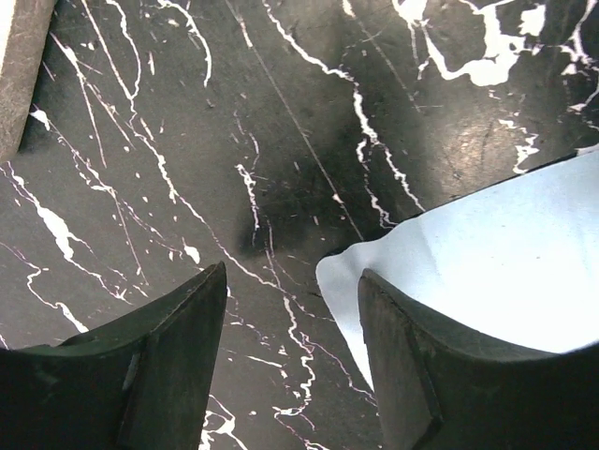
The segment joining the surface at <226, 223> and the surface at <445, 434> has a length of one hundred eleven millimetres.
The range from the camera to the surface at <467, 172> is one hundred twenty-six millimetres.
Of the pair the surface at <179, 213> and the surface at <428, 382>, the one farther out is the surface at <179, 213>.
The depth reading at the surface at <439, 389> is sixty-four millimetres.
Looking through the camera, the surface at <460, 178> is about one hundred twenty-eight millimetres away.
